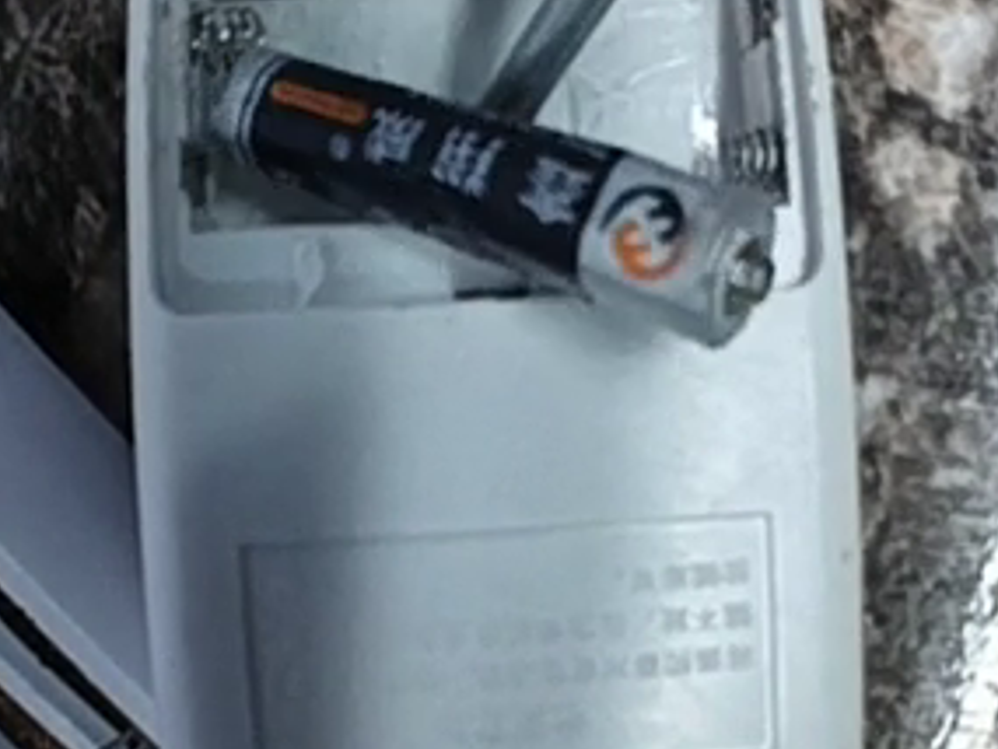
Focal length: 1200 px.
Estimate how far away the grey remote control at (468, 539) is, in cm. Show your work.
Actual size ≈ 5.2 cm
Opposite edges: (144, 550), (855, 526)
Size in the image = √((855 − 144)² + (550 − 526)²) = 711 px
Depth = focal length × actual size / size in the image = 1200 × 5.2 / 711 = 8.8 cm
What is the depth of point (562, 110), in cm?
9.3
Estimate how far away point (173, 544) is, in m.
0.083
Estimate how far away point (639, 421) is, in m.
0.085
